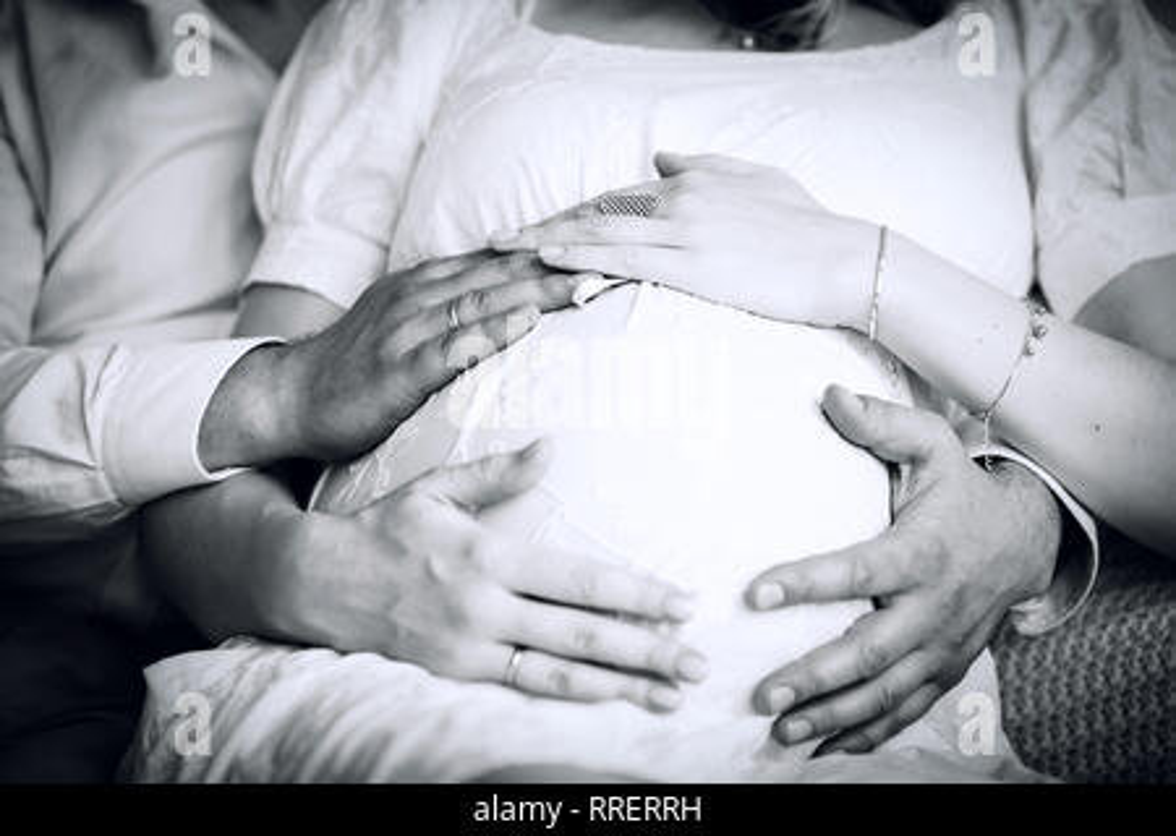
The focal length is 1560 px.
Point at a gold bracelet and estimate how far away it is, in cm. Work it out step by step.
Position in the image: (1023, 353)
Endpoints: (986, 463), (1041, 306)
Span in pixels = √((1041 - 986)² + (463 - 306)²) = 166 px
True span ≈ 7.0 cm
Depth = focal length × true span / span in pixels = 1560 × 7.0 / 166 = 65.8 cm
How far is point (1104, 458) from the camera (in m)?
0.658
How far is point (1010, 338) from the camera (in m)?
0.655
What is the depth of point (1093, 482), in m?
0.663
